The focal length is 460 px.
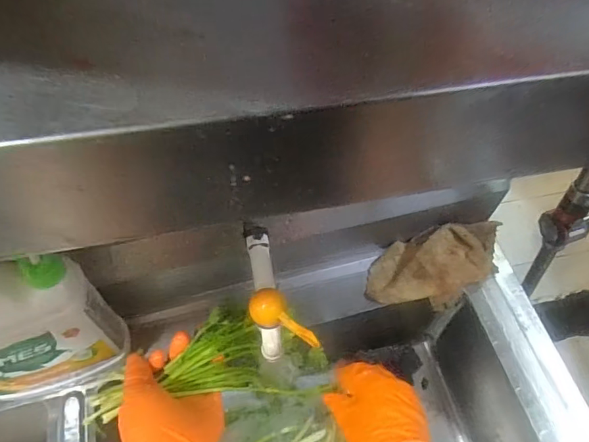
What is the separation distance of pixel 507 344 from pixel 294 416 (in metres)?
0.341

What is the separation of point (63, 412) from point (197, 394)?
9.10 inches

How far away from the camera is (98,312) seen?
1.656ft

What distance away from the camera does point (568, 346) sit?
4.401 ft

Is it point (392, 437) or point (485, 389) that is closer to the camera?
point (392, 437)

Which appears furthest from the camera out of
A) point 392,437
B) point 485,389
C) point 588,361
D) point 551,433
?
point 588,361

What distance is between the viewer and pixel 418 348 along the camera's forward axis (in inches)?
31.30

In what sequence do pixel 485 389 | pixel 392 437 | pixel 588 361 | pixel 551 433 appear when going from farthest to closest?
pixel 588 361, pixel 485 389, pixel 551 433, pixel 392 437

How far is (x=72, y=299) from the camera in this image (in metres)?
0.458

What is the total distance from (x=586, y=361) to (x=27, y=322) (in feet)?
4.849

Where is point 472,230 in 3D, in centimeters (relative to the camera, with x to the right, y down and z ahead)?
(25.2, 1.4, 63.0)

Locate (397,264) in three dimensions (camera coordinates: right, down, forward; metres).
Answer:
(0.146, 0.061, 0.638)

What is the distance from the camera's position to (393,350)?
31.33 inches

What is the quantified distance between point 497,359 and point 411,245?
18.7cm

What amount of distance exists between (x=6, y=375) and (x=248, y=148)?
1.145 feet

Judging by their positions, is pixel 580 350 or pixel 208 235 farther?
pixel 580 350

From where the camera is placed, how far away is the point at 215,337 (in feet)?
1.517

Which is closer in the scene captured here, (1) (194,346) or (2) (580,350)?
(1) (194,346)

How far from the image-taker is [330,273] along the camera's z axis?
65.1 centimetres

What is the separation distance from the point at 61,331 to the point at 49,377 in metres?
0.096

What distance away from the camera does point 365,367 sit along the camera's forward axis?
519mm

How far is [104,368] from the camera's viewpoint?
21.42 inches

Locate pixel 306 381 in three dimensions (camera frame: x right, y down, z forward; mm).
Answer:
(18, 221, 625)
